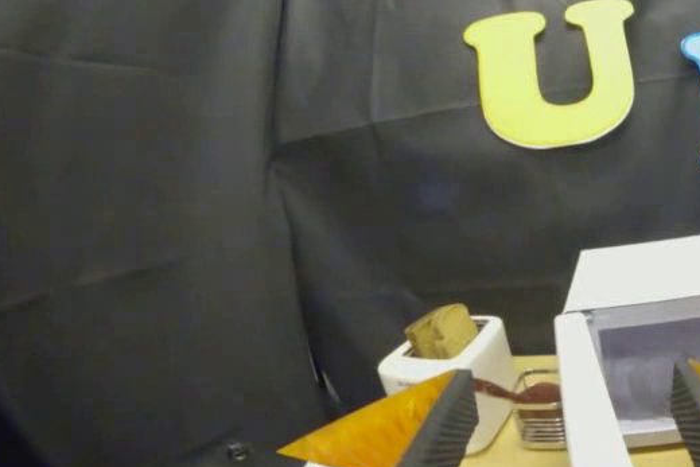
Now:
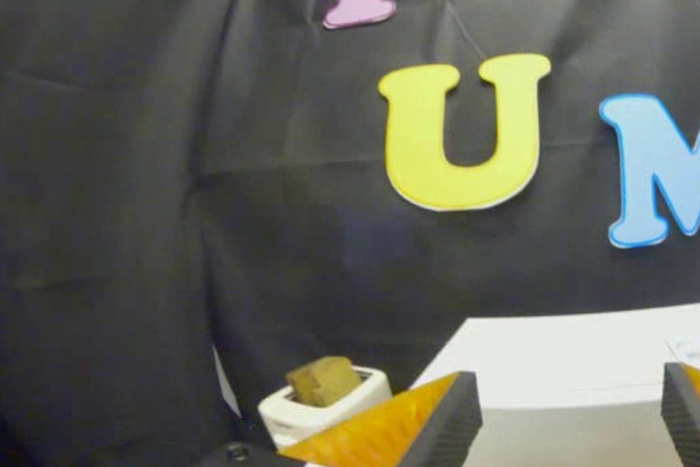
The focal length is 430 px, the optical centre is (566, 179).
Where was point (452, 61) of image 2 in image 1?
[535, 8]
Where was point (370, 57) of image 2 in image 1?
[446, 12]
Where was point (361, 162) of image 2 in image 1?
[455, 110]
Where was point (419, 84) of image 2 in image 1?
[505, 31]
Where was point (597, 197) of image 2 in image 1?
[686, 127]
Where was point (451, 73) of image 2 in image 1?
[537, 19]
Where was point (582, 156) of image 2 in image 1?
[669, 90]
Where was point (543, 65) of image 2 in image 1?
[626, 7]
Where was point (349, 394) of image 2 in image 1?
[470, 344]
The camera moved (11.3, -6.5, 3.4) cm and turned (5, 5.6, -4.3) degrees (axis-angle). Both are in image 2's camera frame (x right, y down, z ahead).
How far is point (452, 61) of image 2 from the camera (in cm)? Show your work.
Same point in image 1: (535, 8)
Lens distortion: too large to triangulate
Depth: about 85.9 cm
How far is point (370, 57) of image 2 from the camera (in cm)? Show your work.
Same point in image 1: (446, 12)
Lens distortion: too large to triangulate
Depth: about 84.4 cm
